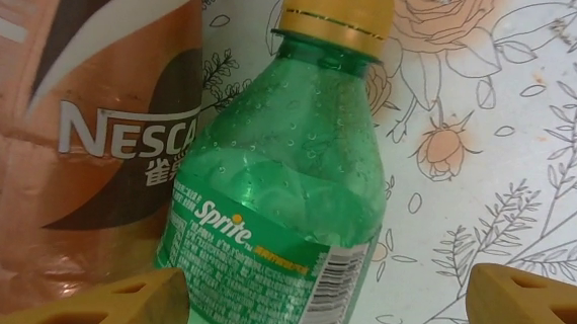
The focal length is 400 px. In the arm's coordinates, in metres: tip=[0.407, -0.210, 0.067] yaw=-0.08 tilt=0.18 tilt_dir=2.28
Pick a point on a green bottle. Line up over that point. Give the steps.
Green bottle: pixel (284, 230)
Where the gripper would land: (328, 281)
Offset right in the picture ≈ -0.010 m
Offset up in the picture ≈ 0.013 m
Picture right, in the arm's axes = (cos(yaw), sin(yaw)) = (cos(-0.08), sin(-0.08)) = (0.997, -0.080)
Picture up, in the arm's axes = (-sin(yaw), cos(yaw)) = (0.080, 0.997)
Move = offset right × picture right + offset up × picture up = -0.010 × (0.997, -0.080) + 0.013 × (0.080, 0.997) = (-0.009, 0.014) m
New position = tip + move = (0.407, -0.210) + (-0.009, 0.014) = (0.398, -0.196) m
Length of the move = √((-0.009)² + 0.014²) = 0.017 m
Lined up before the move (within 0.02 m)? 0.017 < 0.02, so yes
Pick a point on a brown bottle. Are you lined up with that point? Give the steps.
Brown bottle: pixel (102, 97)
Where the gripper would land: (328, 281)
Offset right in the picture ≈ -0.052 m
Offset up in the picture ≈ 0.044 m
Picture right, in the arm's axes = (cos(yaw), sin(yaw)) = (cos(-0.08), sin(-0.08)) = (0.997, -0.080)
Picture up, in the arm's axes = (-sin(yaw), cos(yaw)) = (0.080, 0.997)
Move = offset right × picture right + offset up × picture up = -0.052 × (0.997, -0.080) + 0.044 × (0.080, 0.997) = (-0.048, 0.048) m
New position = tip + move = (0.407, -0.210) + (-0.048, 0.048) = (0.359, -0.162) m
Length of the move = √((-0.048)² + 0.048²) = 0.068 m
Lined up (within 0.02 m)? 0.068 ≥ 0.02, so no
